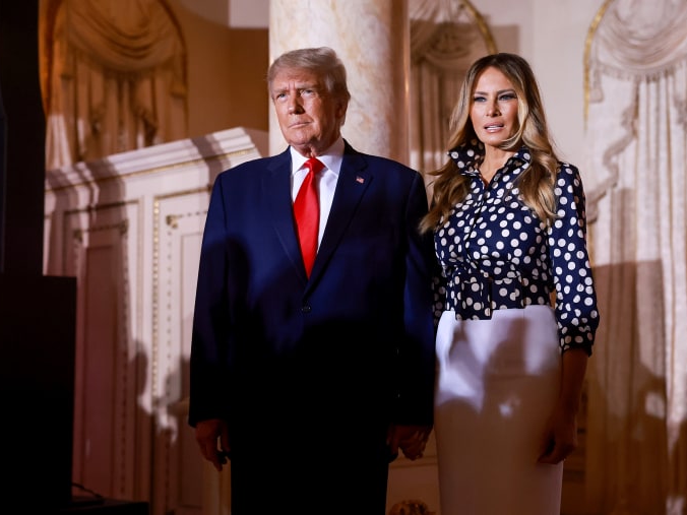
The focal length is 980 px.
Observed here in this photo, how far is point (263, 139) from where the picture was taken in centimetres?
468

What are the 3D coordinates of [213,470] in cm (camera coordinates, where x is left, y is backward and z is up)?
(58, -441, -96)

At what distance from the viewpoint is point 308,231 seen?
2691 millimetres

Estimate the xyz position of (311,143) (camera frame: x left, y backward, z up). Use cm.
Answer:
(9, -273, 32)

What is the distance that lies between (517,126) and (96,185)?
356cm

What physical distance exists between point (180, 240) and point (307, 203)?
2.46 m

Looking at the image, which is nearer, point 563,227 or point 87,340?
point 563,227

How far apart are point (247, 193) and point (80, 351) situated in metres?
3.26

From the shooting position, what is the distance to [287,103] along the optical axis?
8.79 ft

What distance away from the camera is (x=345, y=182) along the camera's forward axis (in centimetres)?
273

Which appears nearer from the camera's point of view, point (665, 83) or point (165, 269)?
point (165, 269)

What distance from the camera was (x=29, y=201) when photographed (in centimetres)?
232

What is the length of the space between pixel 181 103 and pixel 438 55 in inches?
89.4

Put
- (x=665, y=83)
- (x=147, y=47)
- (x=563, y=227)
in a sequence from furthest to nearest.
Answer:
(x=147, y=47) → (x=665, y=83) → (x=563, y=227)

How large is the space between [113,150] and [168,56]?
43.5 inches

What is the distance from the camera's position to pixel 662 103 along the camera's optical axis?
22.7 feet

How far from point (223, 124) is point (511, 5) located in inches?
109

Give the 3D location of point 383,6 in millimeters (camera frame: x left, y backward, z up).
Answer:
(-163, -3971, 1021)

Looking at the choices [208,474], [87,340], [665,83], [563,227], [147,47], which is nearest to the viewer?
[563,227]

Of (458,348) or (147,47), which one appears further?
(147,47)

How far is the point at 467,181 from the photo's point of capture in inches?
109

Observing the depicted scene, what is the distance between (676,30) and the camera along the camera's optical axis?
22.5 feet

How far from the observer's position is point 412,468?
4.06m
